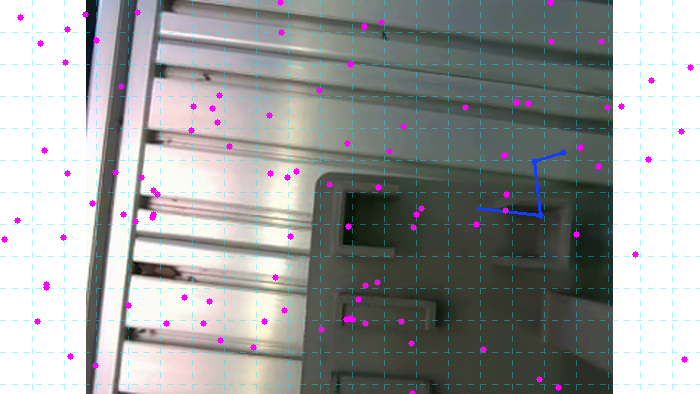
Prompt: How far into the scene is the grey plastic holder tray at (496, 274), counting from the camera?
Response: 33.9cm.

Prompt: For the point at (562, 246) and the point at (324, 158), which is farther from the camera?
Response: The point at (324, 158).

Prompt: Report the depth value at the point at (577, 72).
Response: 35.5cm.

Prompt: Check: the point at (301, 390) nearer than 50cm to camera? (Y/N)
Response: Y.

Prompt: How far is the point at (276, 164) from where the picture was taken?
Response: 35.2cm.

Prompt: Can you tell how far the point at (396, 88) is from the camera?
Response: 35.6cm.

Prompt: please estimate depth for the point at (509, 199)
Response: 31.6cm.

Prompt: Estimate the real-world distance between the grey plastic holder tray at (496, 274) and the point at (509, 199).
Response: 5.0cm.

